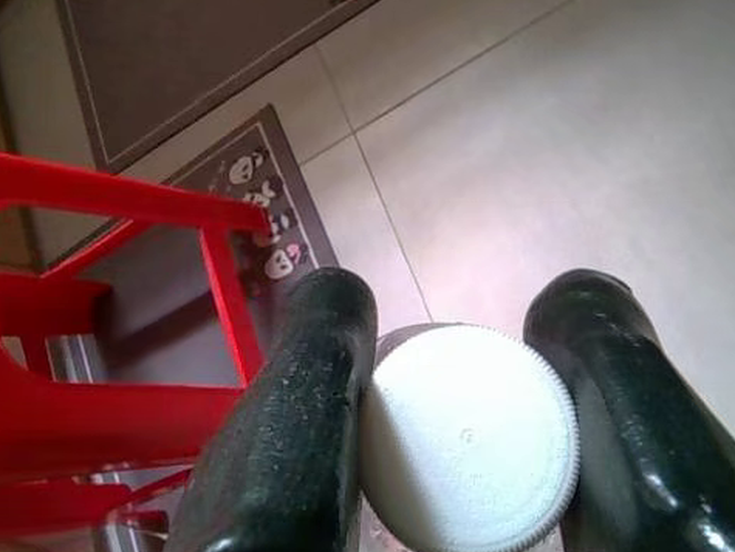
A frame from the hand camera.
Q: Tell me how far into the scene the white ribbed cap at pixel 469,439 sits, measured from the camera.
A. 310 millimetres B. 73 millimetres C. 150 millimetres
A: B
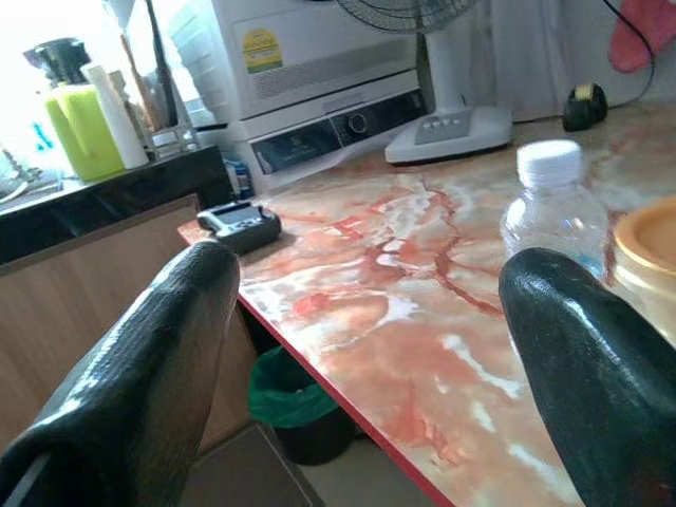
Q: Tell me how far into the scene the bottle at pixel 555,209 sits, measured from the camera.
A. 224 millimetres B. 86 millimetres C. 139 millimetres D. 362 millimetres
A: A
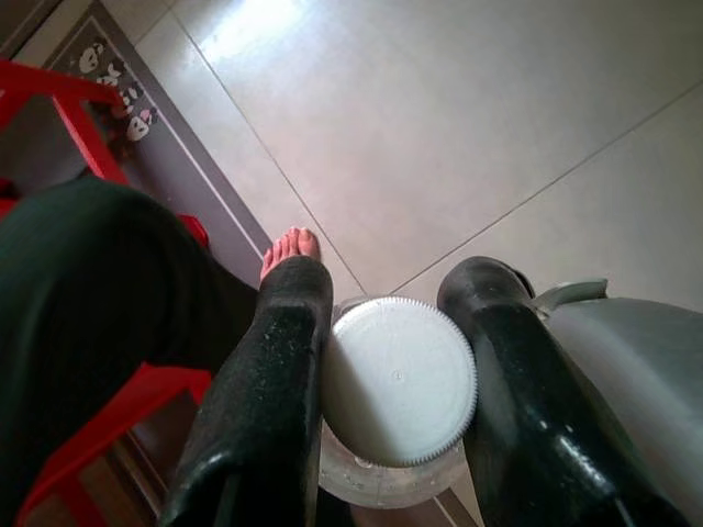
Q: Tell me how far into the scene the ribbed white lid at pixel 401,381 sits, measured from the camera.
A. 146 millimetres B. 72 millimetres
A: B
